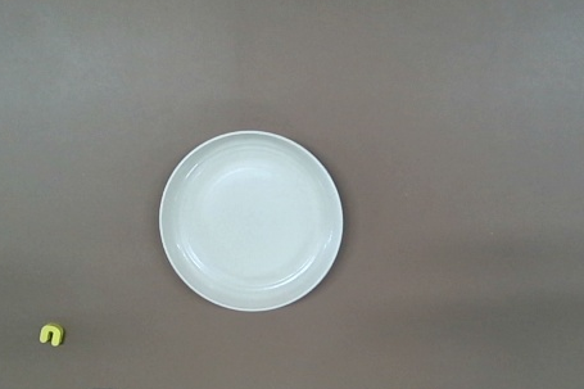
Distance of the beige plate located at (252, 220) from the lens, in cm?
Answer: Maybe 55.6 centimeters.
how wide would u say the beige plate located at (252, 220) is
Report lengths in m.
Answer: Maybe 0.200 meters.
